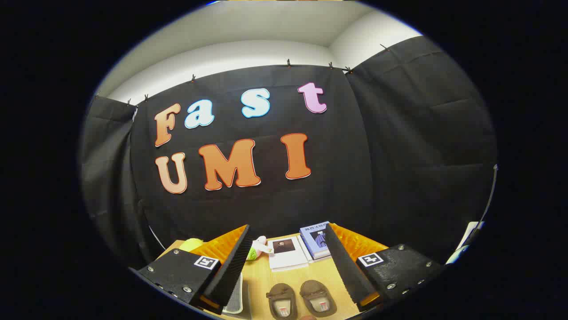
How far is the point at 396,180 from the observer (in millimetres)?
740

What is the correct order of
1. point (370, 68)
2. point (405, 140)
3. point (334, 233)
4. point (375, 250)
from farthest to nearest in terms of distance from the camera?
1. point (370, 68)
2. point (405, 140)
3. point (334, 233)
4. point (375, 250)

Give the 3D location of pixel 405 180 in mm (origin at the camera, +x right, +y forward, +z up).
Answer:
(722, 678, -104)

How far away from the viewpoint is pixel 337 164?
928 mm

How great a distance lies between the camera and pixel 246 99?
2.825 feet

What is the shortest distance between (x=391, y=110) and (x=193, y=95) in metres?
1.421

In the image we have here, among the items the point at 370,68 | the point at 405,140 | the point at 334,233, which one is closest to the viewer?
the point at 334,233

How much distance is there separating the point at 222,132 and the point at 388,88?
119.1 cm

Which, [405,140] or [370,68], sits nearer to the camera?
[405,140]

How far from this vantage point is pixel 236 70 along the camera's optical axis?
0.860 meters

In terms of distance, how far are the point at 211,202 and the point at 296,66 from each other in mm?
1350

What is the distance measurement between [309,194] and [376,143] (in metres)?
0.626

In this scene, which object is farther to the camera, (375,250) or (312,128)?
(312,128)

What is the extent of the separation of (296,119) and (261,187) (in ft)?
1.790

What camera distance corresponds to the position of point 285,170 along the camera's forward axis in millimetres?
886

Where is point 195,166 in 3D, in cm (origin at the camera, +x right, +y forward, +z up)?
(-59.5, 79.7, -0.7)

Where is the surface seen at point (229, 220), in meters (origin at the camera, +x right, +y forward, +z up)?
(-0.376, 0.817, -0.401)

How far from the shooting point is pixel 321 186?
919mm

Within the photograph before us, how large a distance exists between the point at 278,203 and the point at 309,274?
0.533 m

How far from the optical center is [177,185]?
77.1 centimetres

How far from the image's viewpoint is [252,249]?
0.529 meters

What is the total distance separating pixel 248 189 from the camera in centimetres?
84.7

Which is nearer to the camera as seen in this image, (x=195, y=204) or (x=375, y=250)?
(x=375, y=250)
